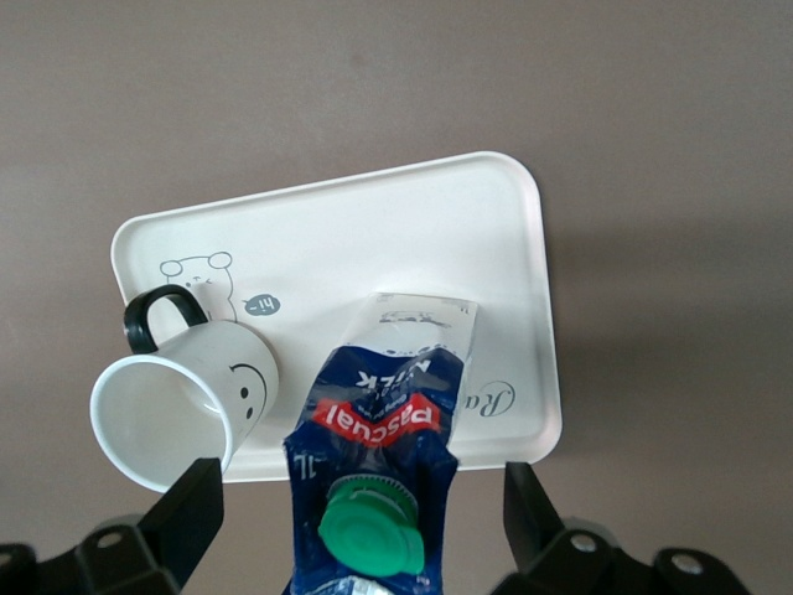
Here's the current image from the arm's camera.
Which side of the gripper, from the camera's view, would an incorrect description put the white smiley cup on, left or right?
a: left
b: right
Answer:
b
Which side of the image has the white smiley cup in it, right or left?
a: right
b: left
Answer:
b
